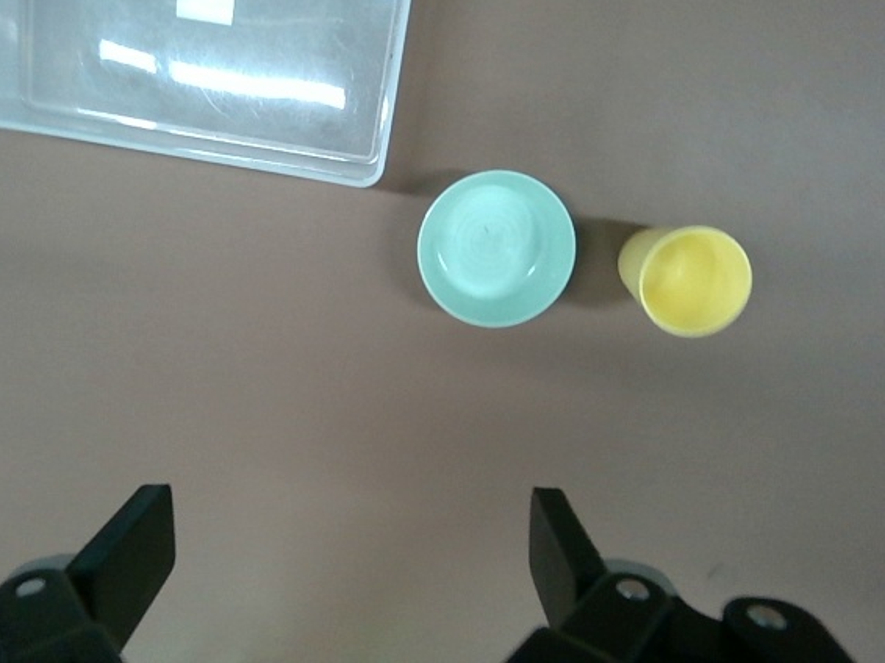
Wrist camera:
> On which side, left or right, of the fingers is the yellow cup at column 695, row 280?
Should be right.
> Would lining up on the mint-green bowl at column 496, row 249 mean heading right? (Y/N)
Y.
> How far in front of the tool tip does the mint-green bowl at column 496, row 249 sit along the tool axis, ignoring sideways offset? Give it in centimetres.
Roughly 34.7 centimetres.
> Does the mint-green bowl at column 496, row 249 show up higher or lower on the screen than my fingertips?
In the shot, the mint-green bowl at column 496, row 249 appears higher than the fingertips.
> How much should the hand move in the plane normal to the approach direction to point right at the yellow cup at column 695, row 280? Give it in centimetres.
You'd move 24.6 centimetres to the right and 4.6 centimetres up.
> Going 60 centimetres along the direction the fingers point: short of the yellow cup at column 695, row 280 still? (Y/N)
N.
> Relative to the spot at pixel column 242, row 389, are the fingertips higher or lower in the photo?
In the photo, the fingertips appear lower than the spot at pixel column 242, row 389.
